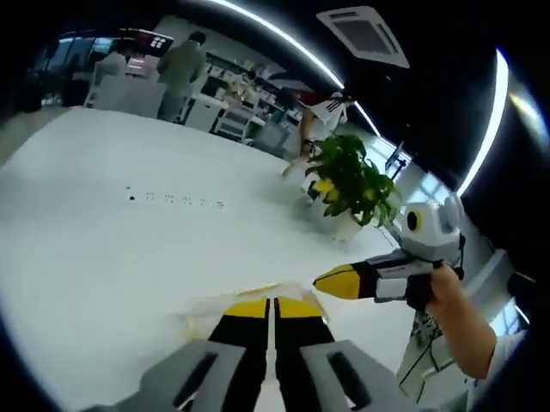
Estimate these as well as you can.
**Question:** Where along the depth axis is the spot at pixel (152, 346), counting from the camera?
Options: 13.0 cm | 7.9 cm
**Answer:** 13.0 cm

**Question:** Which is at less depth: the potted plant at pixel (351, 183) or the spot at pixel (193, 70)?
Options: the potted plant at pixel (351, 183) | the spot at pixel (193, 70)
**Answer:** the potted plant at pixel (351, 183)

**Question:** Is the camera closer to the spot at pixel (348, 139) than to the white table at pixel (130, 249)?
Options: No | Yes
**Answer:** No

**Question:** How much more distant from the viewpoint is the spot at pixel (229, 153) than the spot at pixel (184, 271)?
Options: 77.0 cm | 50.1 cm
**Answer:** 50.1 cm

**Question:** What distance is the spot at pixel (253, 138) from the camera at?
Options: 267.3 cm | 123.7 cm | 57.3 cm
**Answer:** 267.3 cm

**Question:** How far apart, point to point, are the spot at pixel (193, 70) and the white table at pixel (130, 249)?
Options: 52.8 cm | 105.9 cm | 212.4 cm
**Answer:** 212.4 cm

